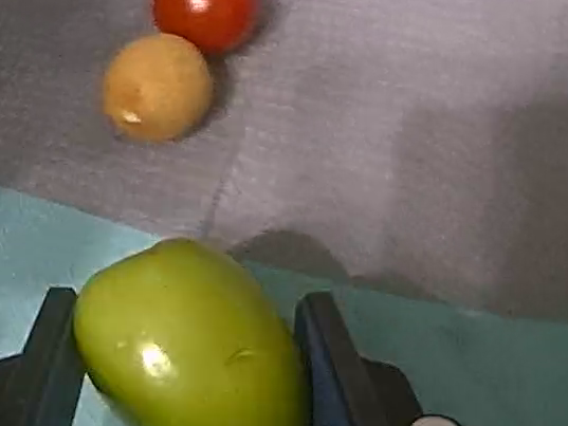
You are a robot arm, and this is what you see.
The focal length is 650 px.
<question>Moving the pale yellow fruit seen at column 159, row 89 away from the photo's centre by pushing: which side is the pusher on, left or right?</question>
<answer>right</answer>
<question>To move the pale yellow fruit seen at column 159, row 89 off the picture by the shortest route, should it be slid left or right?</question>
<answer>left</answer>
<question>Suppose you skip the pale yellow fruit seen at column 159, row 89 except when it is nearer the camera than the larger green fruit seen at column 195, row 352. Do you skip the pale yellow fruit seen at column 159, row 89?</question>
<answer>yes</answer>
